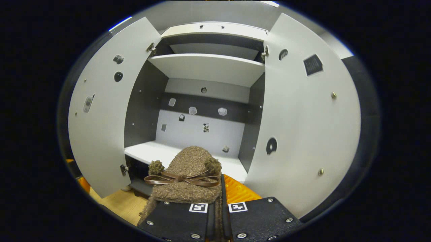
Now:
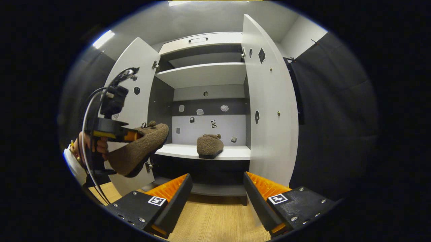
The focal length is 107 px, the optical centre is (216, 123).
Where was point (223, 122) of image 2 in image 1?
[217, 127]
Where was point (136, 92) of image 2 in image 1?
[117, 79]
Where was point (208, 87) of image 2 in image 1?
[208, 83]
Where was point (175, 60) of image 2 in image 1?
[177, 45]
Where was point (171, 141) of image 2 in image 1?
[154, 138]
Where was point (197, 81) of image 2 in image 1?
[197, 74]
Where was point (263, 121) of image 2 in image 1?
[282, 157]
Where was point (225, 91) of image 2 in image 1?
[227, 91]
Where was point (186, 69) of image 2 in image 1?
[186, 57]
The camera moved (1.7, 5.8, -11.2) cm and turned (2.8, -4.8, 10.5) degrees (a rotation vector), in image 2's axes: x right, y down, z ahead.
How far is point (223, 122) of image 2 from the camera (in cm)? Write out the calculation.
In image 1: (217, 127)
Lens distortion: small
Without the rotation = (217, 127) rotated by (-2.8, 4.8, -10.5) degrees = (227, 131)
Parallax in y = 131 - 122 = 9 px, too small to triangulate
Depth by eye ~ 69.7 cm
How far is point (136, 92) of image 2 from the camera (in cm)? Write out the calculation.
In image 1: (117, 79)
Lens distortion: too large to triangulate
Depth by eye ~ 35.3 cm
